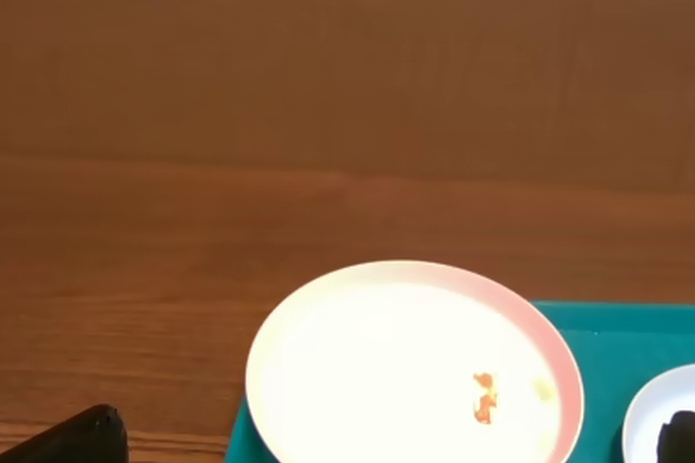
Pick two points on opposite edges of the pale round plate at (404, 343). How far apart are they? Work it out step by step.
Real size: about 18.3 cm
Edges: (246, 391), (582, 391)
Apparent size = 582 - 246 = 336 px
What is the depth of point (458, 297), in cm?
37.4
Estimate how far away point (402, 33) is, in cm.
55.1
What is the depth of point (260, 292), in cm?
41.2
